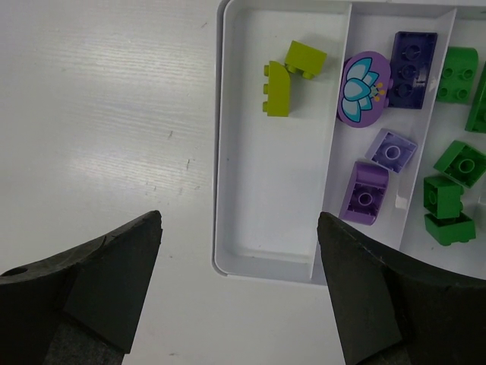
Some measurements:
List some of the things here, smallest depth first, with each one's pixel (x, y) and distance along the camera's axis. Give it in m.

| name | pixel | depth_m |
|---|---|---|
| green toy block | [460, 65] | 0.249 |
| lavender toy block | [366, 81] | 0.251 |
| lime green toy block | [310, 61] | 0.252 |
| lavender toy block | [412, 55] | 0.259 |
| green toy block | [277, 88] | 0.262 |
| green toy block | [442, 196] | 0.271 |
| green toy block | [462, 229] | 0.276 |
| green toy block | [464, 164] | 0.277 |
| purple toy block | [389, 150] | 0.279 |
| purple toy block | [367, 185] | 0.288 |
| white divided tray | [276, 177] | 0.319 |

